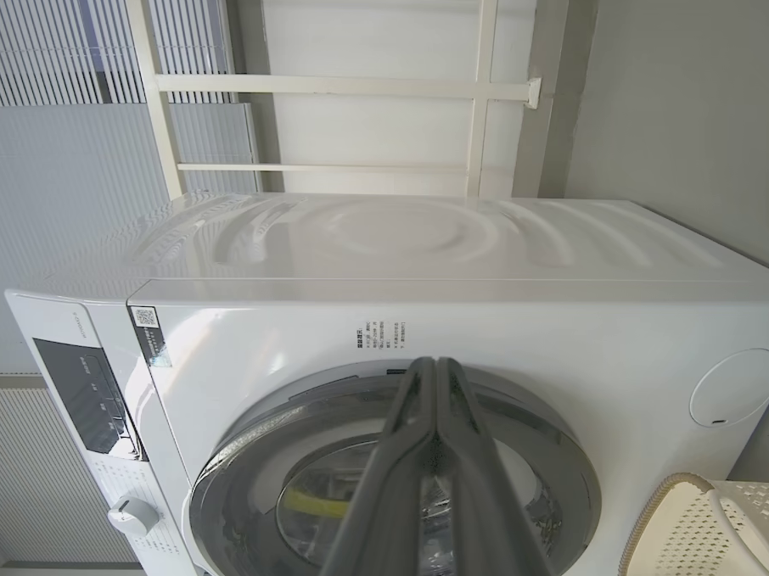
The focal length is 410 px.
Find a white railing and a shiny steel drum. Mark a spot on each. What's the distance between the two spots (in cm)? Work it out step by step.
White railing: at (478, 91), depth: about 100.7 cm
Shiny steel drum: at (282, 474), depth: about 45.5 cm
Offset in the image plane: about 76.6 cm
Depth offset = 100.7 - 45.5 = 55.2 cm
Straight-line distance = sqrt(offset in the image plane^2 + depth offset^2) = sqrt(76.6^2 + 55.2^2) = 94.4 cm
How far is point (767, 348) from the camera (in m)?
0.407
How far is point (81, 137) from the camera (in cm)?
102.6
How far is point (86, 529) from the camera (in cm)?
160.1
